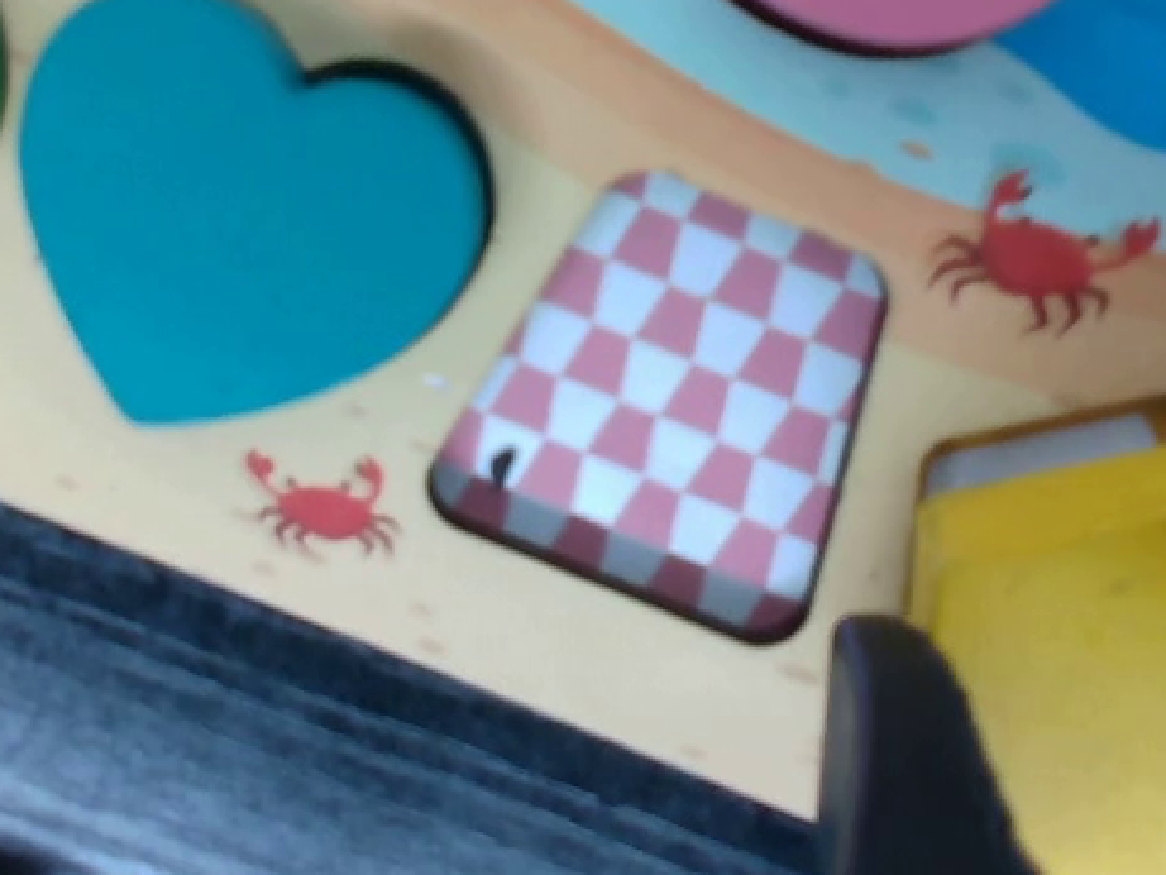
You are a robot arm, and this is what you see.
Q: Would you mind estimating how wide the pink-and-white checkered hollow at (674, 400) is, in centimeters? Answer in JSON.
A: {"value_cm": 2.4}
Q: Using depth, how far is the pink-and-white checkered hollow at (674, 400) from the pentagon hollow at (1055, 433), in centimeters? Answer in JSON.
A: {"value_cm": 2.5}
